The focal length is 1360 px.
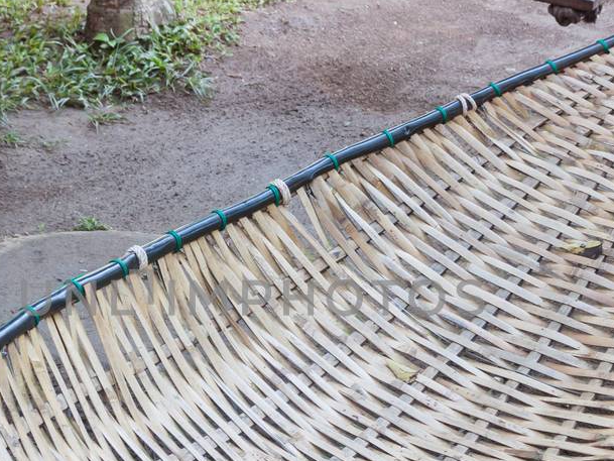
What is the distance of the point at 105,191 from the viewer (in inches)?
172

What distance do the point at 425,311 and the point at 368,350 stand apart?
6.5 inches

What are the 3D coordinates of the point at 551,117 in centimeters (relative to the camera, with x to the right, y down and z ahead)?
(59, -27, 334)

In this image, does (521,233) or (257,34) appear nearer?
(521,233)

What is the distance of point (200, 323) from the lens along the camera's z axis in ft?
9.46

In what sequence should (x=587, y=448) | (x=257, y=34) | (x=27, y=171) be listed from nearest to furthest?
(x=587, y=448), (x=27, y=171), (x=257, y=34)

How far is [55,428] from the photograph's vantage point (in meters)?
2.58

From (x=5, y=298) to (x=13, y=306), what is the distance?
5 centimetres

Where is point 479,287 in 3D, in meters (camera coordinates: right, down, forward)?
(0.39, 0.13, 3.08)

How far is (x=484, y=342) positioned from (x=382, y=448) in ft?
1.25

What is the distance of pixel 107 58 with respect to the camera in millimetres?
5305

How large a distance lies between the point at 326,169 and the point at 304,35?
2.80m

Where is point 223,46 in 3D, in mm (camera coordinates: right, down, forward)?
(-345, -751, 5613)

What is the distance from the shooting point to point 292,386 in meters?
2.87

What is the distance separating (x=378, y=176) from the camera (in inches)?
126

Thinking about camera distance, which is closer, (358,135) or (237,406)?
(237,406)

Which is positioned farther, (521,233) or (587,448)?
(521,233)

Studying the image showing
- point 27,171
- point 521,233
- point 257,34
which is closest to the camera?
point 521,233

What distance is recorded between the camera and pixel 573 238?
3.13 meters

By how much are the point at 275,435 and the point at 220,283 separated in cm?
36

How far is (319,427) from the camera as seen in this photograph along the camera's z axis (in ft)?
9.14

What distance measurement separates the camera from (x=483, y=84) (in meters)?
5.39

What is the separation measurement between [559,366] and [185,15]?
330 centimetres
